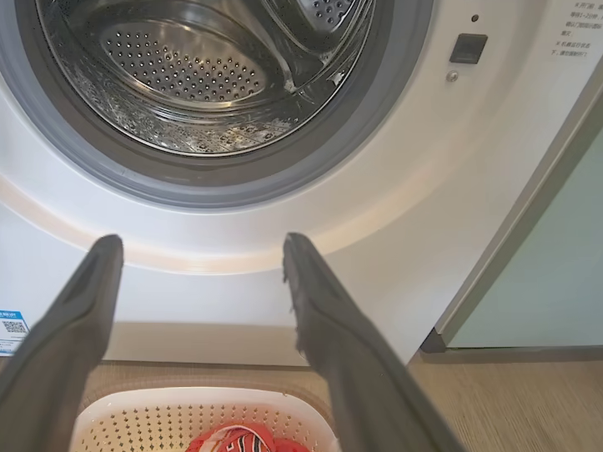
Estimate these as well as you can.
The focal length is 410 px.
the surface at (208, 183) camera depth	40.6 cm
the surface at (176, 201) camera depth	40.5 cm
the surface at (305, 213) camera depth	44.1 cm
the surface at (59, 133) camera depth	32.8 cm
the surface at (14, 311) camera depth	47.7 cm
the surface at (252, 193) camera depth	41.3 cm
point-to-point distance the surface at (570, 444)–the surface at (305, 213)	53.8 cm
